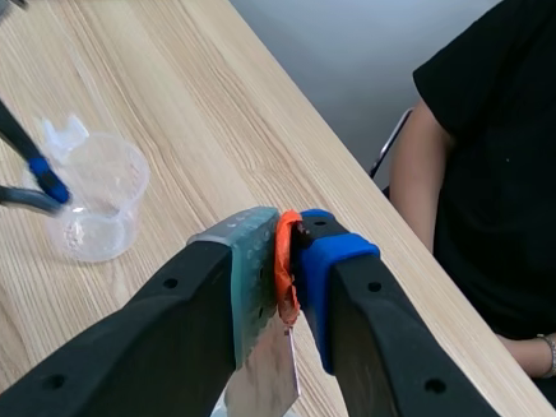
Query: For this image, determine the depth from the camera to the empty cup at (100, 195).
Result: Around 51.3 cm
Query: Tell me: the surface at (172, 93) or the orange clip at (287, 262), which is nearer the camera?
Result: The orange clip at (287, 262)
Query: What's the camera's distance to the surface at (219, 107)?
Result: Around 63.3 cm
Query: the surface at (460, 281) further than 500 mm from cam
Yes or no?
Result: Yes
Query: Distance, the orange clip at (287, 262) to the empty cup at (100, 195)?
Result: Around 42.8 cm
